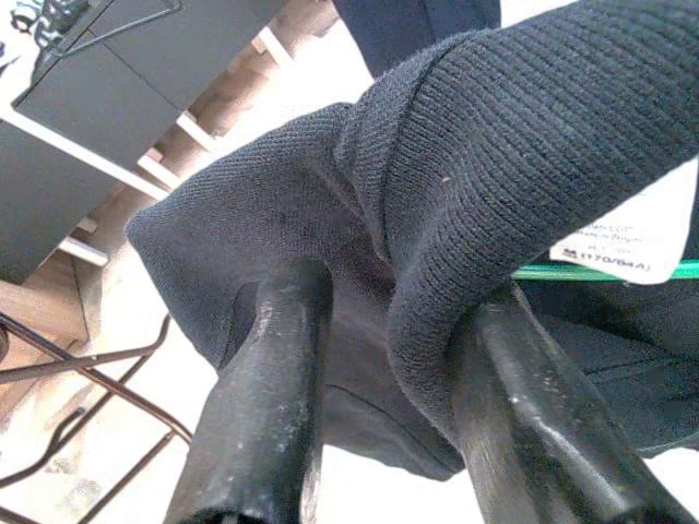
Distance of the spot at (x=403, y=325) from the lens? Give it in cm. 7.7
Could you estimate how far the spot at (x=378, y=135) is from the camera? Give it in cm. 7.3
Say the depth of the spot at (x=60, y=468). Give it in cm. 108.2
Camera-wise, the spot at (x=303, y=380) or the spot at (x=328, y=173), which is closer? spot at (x=303, y=380)
how far between the spot at (x=481, y=268) and the spot at (x=328, y=173)
Give it in cm. 4.3
